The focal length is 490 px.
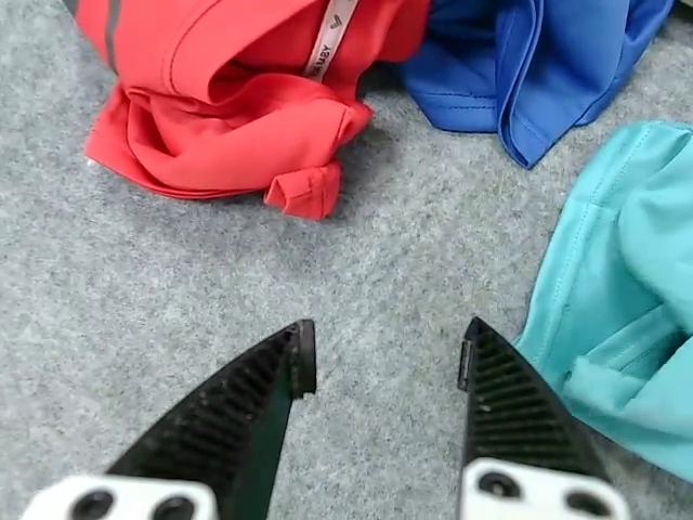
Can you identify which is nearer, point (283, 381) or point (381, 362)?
point (283, 381)

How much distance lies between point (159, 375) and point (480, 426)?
0.17 meters

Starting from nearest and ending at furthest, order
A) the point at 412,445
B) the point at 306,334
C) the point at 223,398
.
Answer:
the point at 223,398 → the point at 306,334 → the point at 412,445

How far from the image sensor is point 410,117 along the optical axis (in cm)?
24.6

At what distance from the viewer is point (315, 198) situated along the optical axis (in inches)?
7.72

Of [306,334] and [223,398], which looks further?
[306,334]

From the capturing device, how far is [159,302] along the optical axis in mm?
226

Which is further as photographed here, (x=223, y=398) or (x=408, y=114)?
(x=408, y=114)

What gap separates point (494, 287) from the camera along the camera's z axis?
0.24m

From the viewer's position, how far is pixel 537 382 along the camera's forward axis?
0.10 metres

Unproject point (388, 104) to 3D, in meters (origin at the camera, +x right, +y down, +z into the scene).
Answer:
(0.027, -0.075, 0.247)

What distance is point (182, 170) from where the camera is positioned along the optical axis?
0.19m

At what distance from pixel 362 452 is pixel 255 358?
0.13 meters

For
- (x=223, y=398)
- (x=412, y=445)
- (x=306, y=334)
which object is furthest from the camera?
(x=412, y=445)

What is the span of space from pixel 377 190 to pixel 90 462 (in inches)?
6.99

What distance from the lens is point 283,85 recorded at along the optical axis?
0.651 feet

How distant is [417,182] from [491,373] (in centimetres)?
14.8

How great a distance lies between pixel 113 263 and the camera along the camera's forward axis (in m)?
0.23

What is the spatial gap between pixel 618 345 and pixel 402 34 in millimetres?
166

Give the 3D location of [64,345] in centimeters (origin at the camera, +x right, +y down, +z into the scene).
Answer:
(-12.1, 4.1, 22.3)

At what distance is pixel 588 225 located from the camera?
0.23 metres

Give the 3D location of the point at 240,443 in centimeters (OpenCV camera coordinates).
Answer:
(-1.6, 3.4, 8.8)
